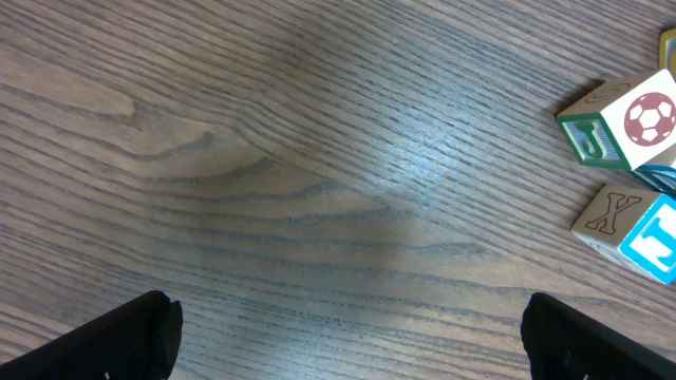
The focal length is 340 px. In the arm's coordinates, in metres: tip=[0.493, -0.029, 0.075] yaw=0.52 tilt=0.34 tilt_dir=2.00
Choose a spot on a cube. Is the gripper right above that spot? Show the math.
Cube: pixel (618, 125)
Where the gripper would land: (332, 239)
Error right in the image ≈ 0.115 m
Error up in the image ≈ 0.056 m
Image right, in the arm's axes = (cos(yaw), sin(yaw)) = (cos(0.52), sin(0.52)) = (0.868, 0.497)
Image up, in the arm's axes = (-sin(yaw), cos(yaw)) = (-0.497, 0.868)
Move = error right * image right + error up * image up = 0.115 * (0.868, 0.497) + 0.056 * (-0.497, 0.868) = (0.072, 0.106) m
New position = tip + move = (0.493, -0.029) + (0.072, 0.106) = (0.565, 0.077) m
Length of the move = sqrt(0.072^2 + 0.106^2) = 0.128 m
Lined up (within 0.02 m)? 0.128 >= 0.02, so no
